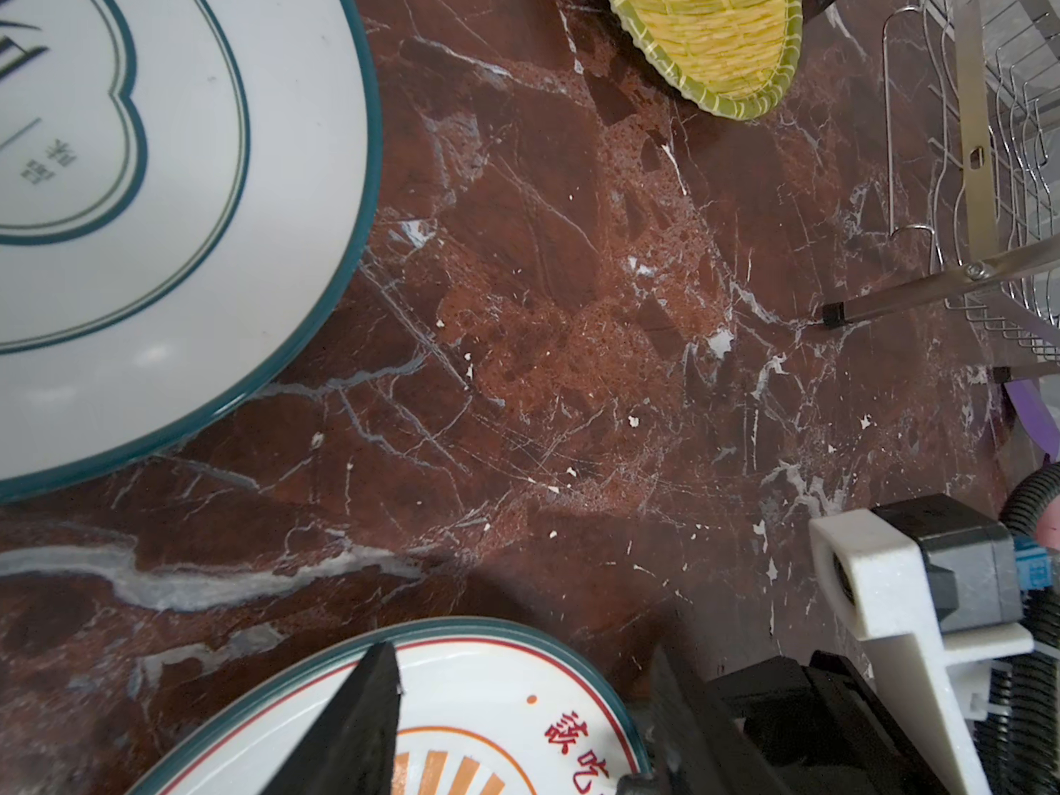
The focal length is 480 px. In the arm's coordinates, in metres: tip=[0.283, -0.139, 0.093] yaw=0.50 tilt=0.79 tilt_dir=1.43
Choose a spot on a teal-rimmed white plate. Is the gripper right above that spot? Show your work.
Teal-rimmed white plate: at (71, 195)
Where the gripper would land: (397, 588)
Gap right in the image ~ -0.093 m
Gap up in the image ~ 0.105 m
Image right, in the arm's axes = (cos(yaw), sin(yaw)) = (cos(0.50), sin(0.50)) = (0.878, 0.479)
Image up, in the arm's axes = (-sin(yaw), cos(yaw)) = (-0.479, 0.878)
Move = gap right * image right + gap up * image up = -0.093 * (0.878, 0.479) + 0.105 * (-0.479, 0.878) = (-0.132, 0.048) m
New position = tip + move = (0.283, -0.139) + (-0.132, 0.048) = (0.151, -0.091) m
Distance to move = sqrt((-0.132)**2 + 0.048**2) = 0.140 m
Lined up (within 0.02 m)? 0.140 >= 0.02, so no
